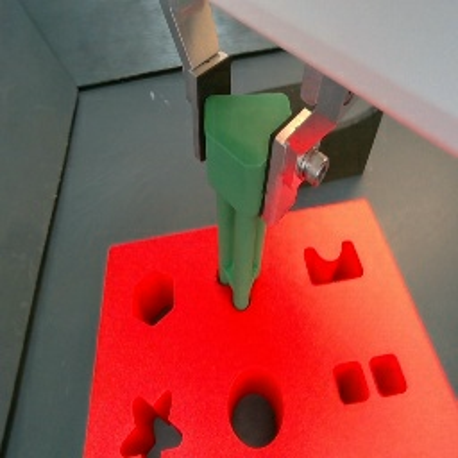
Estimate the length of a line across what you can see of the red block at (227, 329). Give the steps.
Physical size: about 23.3 cm
Opposite edges: (101, 329), (424, 329)
Size in pixels = 424 - 101 = 323 px
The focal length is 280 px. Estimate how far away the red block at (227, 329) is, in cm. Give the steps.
Depth = focal length * physical size / size in pixels = 280 * 23.3 / 323 = 20.2 cm
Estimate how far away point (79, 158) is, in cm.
38.4
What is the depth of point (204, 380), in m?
0.188
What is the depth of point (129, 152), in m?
0.379
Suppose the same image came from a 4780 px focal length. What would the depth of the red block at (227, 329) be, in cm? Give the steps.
Depth = focal length * physical size / size in pixels = 4780 * 23.3 / 323 = 344.8 cm
